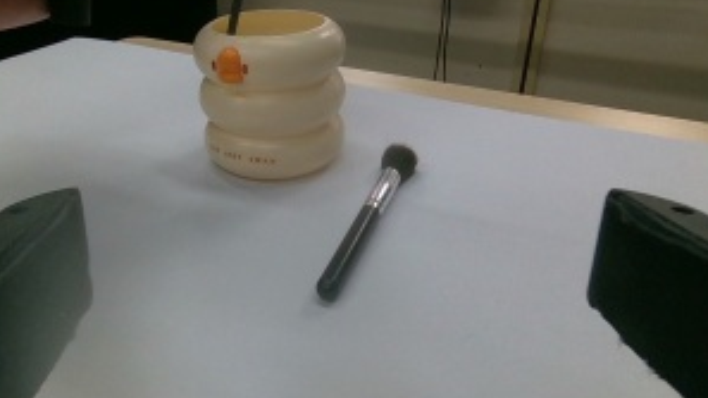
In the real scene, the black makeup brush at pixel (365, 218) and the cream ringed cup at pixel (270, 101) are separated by 3.7 inches, point to point.
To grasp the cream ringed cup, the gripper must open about 3.8 inches.
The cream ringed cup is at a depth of 12.9 inches.
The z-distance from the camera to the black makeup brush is 11.8 inches.
